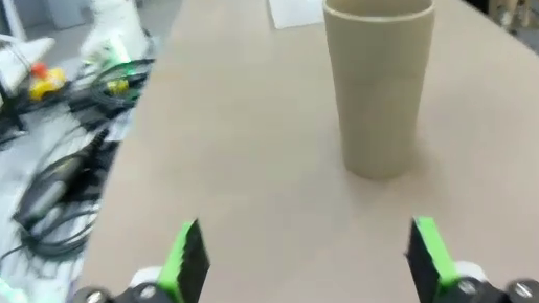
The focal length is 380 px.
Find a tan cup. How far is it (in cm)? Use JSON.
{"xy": [379, 27], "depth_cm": 24.4}
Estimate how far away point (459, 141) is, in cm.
36.8
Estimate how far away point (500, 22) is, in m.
2.240
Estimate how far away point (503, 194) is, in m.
0.303
